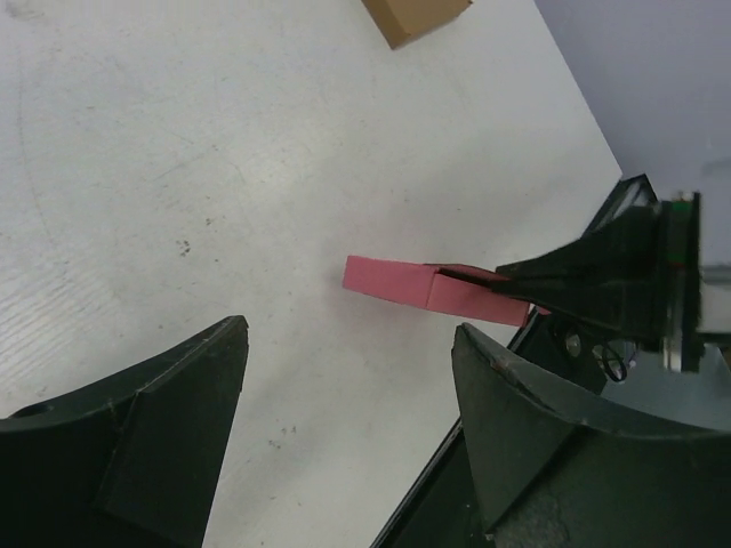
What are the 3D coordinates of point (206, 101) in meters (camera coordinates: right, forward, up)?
(-0.118, 0.336, 0.134)

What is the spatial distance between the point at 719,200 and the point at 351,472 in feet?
2.339

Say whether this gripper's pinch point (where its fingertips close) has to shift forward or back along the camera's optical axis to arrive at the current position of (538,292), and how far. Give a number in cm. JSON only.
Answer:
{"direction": "forward", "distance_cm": 11.4}

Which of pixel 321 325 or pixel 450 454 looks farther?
pixel 450 454

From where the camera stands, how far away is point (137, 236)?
0.292m

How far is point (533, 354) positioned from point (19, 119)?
1.630ft

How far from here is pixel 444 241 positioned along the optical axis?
17.80 inches

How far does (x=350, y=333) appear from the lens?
37.1 cm

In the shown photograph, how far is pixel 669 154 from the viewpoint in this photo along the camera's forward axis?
698mm

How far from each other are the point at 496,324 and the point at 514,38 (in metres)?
0.395

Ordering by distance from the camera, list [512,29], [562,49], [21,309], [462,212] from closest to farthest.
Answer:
[21,309]
[462,212]
[512,29]
[562,49]

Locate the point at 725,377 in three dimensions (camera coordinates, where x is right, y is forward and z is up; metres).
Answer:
(0.661, 0.809, -0.179)

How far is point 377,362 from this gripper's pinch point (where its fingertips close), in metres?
0.239

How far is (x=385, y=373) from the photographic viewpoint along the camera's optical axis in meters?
0.384

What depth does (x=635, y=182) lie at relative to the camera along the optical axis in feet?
2.409

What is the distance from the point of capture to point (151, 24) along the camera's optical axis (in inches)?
12.70

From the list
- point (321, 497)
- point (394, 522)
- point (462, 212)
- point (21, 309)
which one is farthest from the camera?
point (462, 212)

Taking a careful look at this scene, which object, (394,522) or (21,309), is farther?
(394,522)

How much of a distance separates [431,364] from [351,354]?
8.8cm

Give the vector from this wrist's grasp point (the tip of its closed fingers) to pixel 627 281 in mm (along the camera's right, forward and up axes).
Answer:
(132, 65, 16)

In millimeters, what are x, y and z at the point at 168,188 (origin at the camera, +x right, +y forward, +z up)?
(-135, 309, 62)

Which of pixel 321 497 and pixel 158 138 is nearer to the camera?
pixel 158 138

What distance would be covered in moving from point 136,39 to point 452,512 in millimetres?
456

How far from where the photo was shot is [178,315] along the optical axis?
0.978 feet

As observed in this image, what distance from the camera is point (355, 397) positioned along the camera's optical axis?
364 millimetres

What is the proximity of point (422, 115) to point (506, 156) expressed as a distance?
0.438ft

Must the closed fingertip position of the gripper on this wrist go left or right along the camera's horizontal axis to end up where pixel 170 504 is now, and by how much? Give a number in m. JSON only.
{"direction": "left", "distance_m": 0.035}
